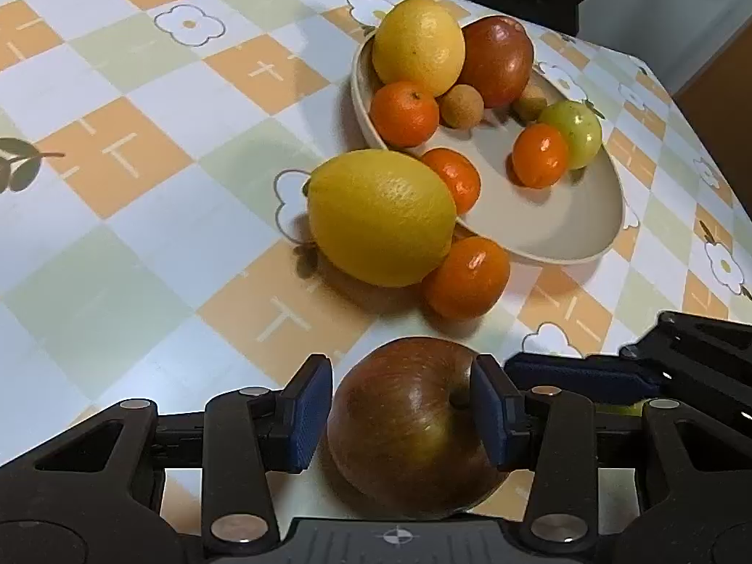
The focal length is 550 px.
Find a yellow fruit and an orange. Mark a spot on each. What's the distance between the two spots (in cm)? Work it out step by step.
Yellow fruit: at (379, 210), depth ≈ 21.0 cm
Orange: at (460, 167), depth ≈ 27.2 cm
Difference across the image ≈ 4.6 cm
Depth difference = 27.2 - 21.0 = 6.2 cm
Distance = sqrt(difference across the image^2 + depth difference^2) = sqrt(4.6^2 + 6.2^2) = 7.7 cm
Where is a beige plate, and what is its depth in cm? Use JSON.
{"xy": [569, 223], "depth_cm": 33.6}
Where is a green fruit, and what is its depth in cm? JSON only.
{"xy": [569, 117], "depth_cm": 34.1}
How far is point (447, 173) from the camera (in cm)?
26.7
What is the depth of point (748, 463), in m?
0.067
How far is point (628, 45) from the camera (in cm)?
135.8
